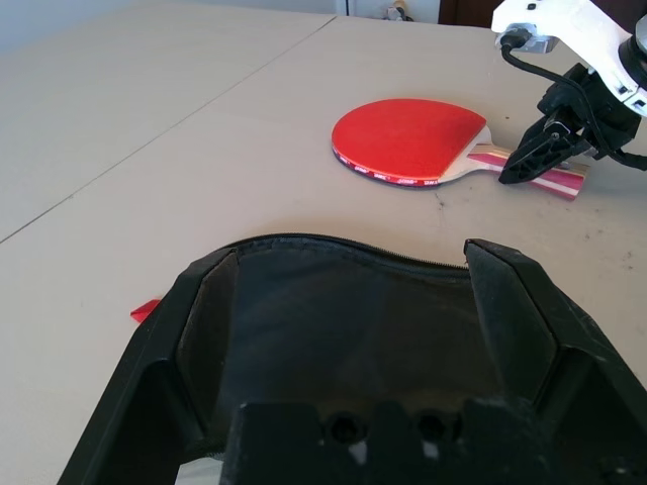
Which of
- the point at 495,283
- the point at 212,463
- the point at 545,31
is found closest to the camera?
the point at 495,283

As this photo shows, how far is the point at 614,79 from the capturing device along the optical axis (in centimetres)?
28.1

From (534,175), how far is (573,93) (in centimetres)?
7.1

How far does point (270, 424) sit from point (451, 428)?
28 millimetres

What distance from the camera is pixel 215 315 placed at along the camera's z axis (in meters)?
0.103

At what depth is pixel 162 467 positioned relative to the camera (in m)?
0.078

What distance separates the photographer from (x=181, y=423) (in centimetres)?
8.5

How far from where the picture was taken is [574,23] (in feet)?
0.933

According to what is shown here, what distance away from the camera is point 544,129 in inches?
13.35

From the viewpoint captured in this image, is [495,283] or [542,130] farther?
[542,130]

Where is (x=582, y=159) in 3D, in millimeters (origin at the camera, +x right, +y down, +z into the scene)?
(258, -85, 395)

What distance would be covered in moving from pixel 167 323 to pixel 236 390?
18.2 centimetres

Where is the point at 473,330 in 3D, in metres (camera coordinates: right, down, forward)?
(0.099, 0.057, 0.264)

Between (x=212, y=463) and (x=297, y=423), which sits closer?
(x=297, y=423)

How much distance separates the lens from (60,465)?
0.220m

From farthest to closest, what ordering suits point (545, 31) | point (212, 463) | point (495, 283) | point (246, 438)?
point (545, 31) > point (212, 463) > point (495, 283) > point (246, 438)

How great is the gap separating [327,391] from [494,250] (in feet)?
0.548

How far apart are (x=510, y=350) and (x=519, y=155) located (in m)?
0.311

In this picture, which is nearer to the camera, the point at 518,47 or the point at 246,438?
the point at 246,438

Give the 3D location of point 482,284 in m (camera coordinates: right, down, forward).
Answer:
(0.044, 0.011, 0.111)

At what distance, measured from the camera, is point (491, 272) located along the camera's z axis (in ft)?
0.349

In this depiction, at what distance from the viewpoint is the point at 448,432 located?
60 millimetres

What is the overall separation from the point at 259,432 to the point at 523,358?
0.197 feet
